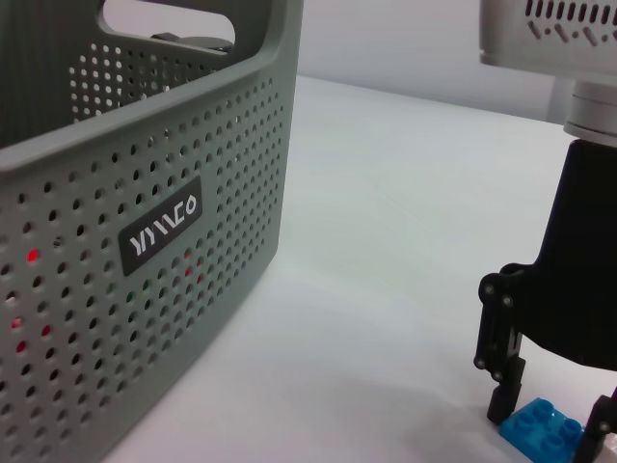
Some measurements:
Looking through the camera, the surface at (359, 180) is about 55.4 cm away.
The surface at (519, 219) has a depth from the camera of 50.7 cm.
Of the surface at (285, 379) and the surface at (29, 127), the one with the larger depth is the surface at (29, 127).
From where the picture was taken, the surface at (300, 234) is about 45.8 cm away.
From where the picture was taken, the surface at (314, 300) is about 38.5 cm away.
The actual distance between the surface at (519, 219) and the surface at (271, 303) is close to 24.9 cm.
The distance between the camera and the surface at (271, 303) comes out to 37.9 cm.
